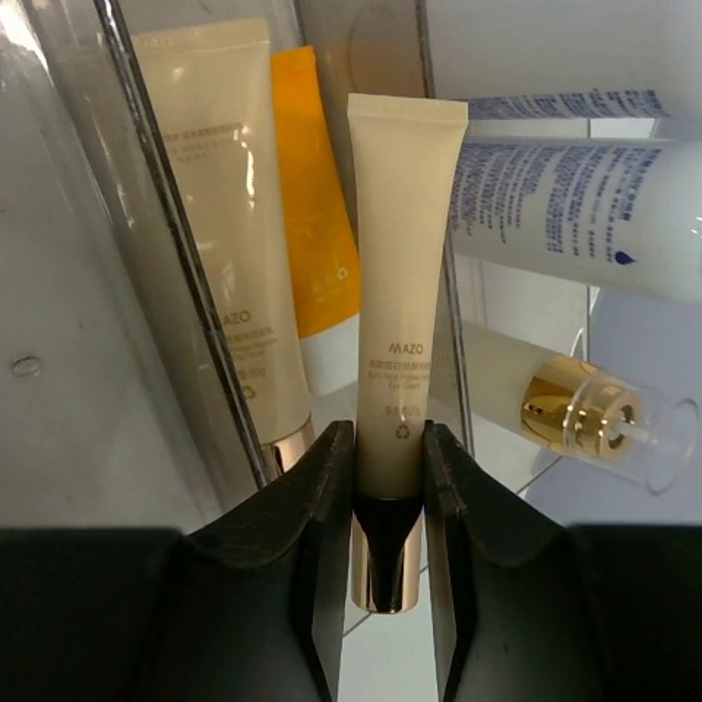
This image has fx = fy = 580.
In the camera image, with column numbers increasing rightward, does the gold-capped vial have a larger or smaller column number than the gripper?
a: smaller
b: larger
b: larger
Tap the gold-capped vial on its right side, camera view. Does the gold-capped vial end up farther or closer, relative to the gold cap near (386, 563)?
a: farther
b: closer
b: closer
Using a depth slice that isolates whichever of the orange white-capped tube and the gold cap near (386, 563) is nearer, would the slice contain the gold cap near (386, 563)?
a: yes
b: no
a: yes
